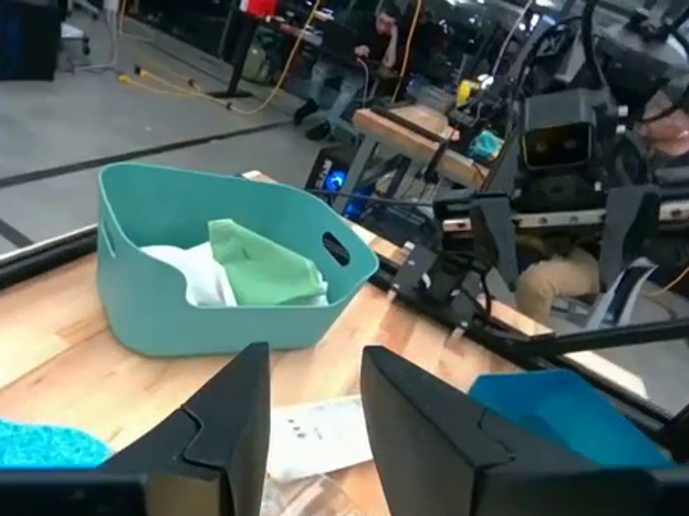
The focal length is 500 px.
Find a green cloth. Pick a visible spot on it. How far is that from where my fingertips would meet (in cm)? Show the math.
Where the fingertips would meet: at (322, 365), depth ≈ 11.0 cm
Green cloth: at (275, 277), depth ≈ 52.4 cm
Ahead = object depth − fingertip depth = 52.4 − 11.0 = 41.4 cm
Right of the fingertips ≈ -1.1 cm
Down from the fingertips ≈ -2.2 cm
Total distance = √(ahead² + right² + down²) = √(41.4² + (-1.1)² + (-2.2)²) = 41.5 cm
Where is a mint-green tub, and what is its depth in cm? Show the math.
Location: (162, 200)
Opposite edges: (98, 260), (376, 260)
Size in pixels = 376 − 98 = 278 px
Real size ≈ 28.5 cm
Distance = focal length × real size ÷ size in pixels = 500 × 28.5 ÷ 278 = 51.3 cm
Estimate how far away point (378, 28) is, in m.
3.98
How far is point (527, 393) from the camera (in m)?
0.57
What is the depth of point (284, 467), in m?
0.38
